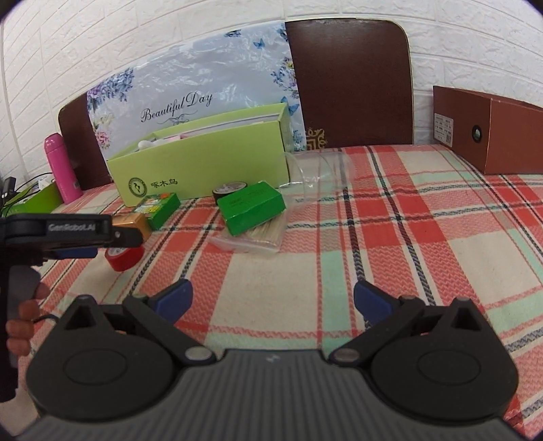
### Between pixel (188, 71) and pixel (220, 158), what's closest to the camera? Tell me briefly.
Pixel (220, 158) is closest.

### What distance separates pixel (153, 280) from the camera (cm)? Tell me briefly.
About 21.8 cm from the camera.

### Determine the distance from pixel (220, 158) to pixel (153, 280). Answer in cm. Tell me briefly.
17.0 cm

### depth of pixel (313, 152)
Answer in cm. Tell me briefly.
The camera is 41.5 cm from pixel (313, 152).

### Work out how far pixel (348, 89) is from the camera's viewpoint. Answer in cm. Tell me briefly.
The camera is 38.3 cm from pixel (348, 89).

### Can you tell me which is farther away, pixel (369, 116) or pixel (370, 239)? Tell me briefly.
Probably pixel (369, 116).

